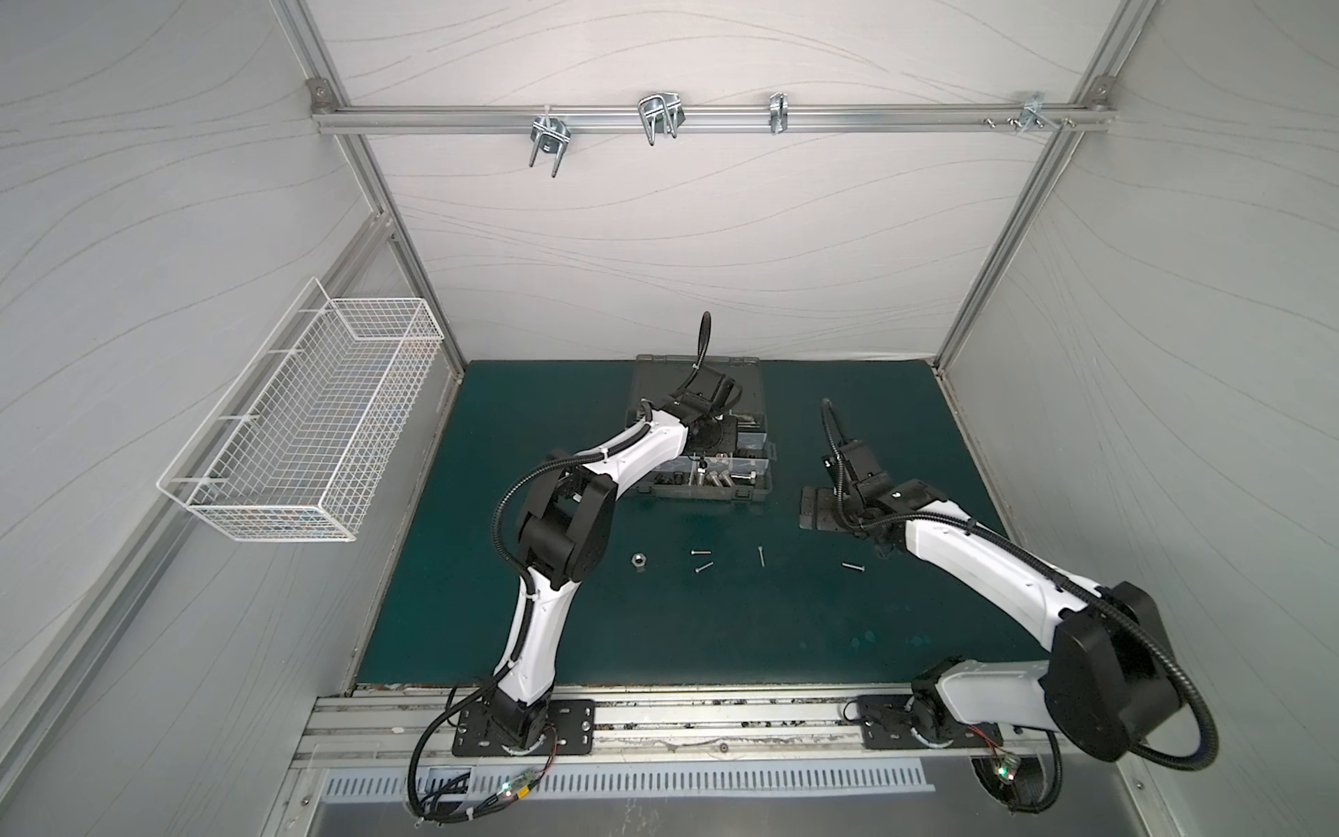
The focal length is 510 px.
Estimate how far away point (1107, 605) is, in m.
0.430
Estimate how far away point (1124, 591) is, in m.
0.448
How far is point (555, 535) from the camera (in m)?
0.564
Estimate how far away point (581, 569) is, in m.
0.543
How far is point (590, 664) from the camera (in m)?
0.808
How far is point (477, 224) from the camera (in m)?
0.993
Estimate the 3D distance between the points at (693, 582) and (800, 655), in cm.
21.0
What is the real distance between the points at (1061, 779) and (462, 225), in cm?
132.5
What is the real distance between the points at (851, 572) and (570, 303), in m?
0.798
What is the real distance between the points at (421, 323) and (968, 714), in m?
0.914
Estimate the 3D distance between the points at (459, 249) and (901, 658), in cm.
110.3
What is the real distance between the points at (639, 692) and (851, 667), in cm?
34.2
